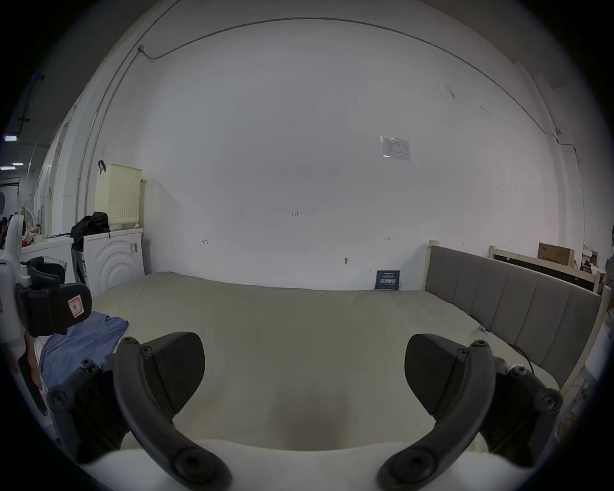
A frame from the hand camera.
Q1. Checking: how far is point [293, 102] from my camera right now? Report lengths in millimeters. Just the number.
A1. 1011

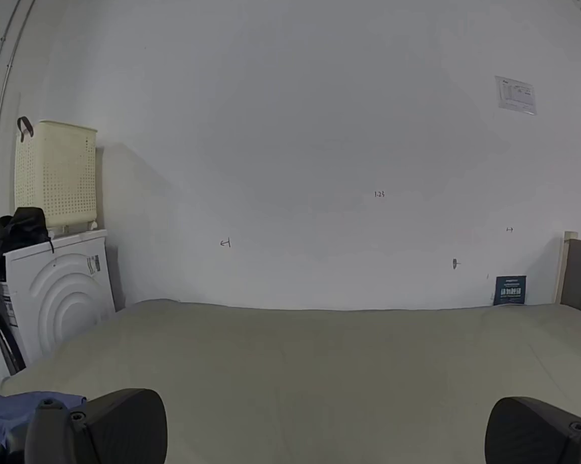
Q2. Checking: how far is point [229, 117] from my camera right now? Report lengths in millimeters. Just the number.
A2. 1156

